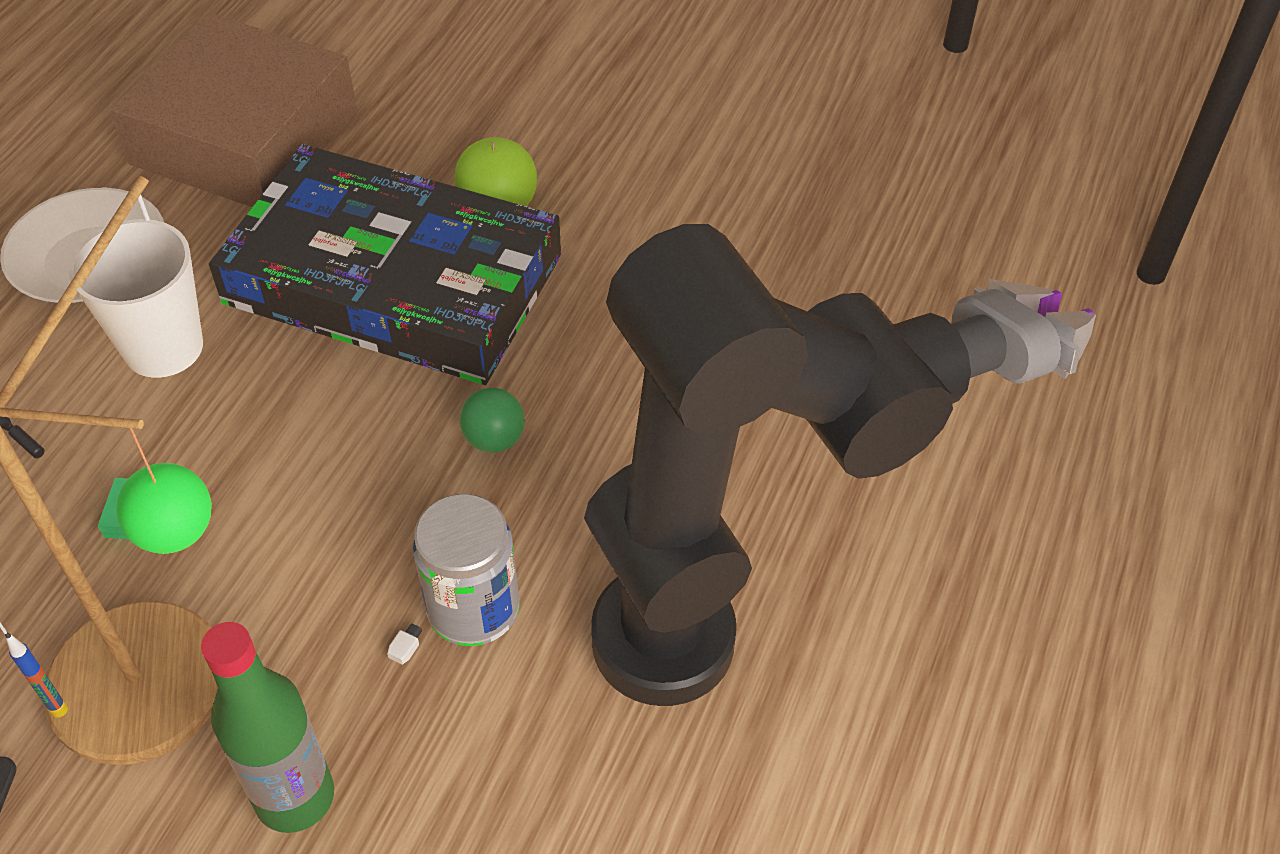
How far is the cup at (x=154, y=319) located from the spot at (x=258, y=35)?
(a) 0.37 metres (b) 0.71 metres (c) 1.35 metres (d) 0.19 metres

(b) 0.71 metres

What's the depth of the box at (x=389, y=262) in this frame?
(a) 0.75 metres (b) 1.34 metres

(b) 1.34 metres

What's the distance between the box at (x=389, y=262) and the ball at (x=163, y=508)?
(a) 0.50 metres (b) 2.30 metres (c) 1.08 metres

(a) 0.50 metres

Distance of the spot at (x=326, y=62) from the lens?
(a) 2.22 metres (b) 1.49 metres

(b) 1.49 metres

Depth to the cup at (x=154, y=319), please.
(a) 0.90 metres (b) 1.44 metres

(a) 0.90 metres

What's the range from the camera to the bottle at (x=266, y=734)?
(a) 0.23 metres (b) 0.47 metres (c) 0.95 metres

(c) 0.95 metres

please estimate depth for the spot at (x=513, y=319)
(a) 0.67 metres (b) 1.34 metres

(b) 1.34 metres

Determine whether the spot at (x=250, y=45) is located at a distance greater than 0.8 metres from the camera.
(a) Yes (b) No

(a) Yes

